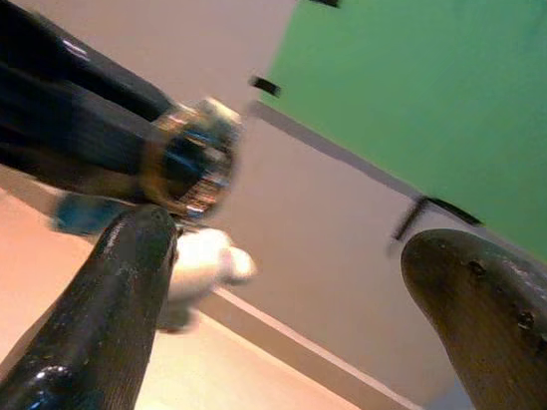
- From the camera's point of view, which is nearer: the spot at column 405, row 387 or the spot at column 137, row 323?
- The spot at column 137, row 323 is the nearer one.
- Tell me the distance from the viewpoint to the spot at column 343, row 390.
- The spot at column 343, row 390 sits about 896 mm away.
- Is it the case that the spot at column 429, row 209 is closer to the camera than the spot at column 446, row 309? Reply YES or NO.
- NO.
